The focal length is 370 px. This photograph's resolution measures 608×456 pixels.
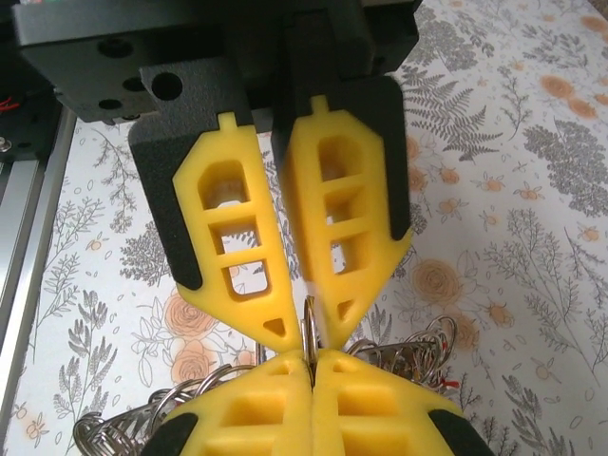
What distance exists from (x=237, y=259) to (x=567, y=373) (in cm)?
29.7

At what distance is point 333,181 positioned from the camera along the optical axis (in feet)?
0.30

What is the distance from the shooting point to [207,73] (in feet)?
0.27

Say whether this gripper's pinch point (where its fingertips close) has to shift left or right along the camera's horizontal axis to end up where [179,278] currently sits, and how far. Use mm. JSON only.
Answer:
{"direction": "left", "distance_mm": 31}

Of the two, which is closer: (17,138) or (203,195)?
(203,195)

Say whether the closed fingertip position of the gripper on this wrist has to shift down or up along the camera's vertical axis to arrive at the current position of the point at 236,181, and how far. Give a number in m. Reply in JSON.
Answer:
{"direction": "up", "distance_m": 0.047}

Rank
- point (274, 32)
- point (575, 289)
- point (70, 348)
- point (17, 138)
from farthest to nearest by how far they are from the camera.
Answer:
1. point (17, 138)
2. point (575, 289)
3. point (70, 348)
4. point (274, 32)

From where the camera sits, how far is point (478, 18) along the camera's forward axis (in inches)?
20.30

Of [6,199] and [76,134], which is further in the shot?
[76,134]

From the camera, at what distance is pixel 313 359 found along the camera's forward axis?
0.08m

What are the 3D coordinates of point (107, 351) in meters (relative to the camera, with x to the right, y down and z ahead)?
(-0.140, 0.087, 0.260)

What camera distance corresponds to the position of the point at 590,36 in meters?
0.51

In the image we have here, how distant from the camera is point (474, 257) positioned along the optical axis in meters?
0.32

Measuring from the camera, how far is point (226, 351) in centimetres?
26.5

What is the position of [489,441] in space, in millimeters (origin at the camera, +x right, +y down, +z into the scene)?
(123, 143, 246)

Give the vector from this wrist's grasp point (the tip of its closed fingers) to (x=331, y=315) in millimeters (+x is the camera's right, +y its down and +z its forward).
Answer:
(5, -12, 5)

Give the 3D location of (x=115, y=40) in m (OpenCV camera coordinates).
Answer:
(-0.039, -0.039, 0.076)

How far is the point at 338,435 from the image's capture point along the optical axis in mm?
57

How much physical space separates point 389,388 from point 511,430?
0.24 metres

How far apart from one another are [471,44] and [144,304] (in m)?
0.50

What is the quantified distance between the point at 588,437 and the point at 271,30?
322 mm

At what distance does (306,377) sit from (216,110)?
0.198 ft

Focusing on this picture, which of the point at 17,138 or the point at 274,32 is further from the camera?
the point at 17,138

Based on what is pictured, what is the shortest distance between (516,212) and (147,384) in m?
0.34

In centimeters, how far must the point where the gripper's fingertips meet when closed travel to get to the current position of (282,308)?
1.7

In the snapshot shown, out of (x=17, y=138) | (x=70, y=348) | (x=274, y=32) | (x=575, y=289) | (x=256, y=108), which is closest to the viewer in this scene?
(x=274, y=32)

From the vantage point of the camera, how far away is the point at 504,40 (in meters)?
0.49
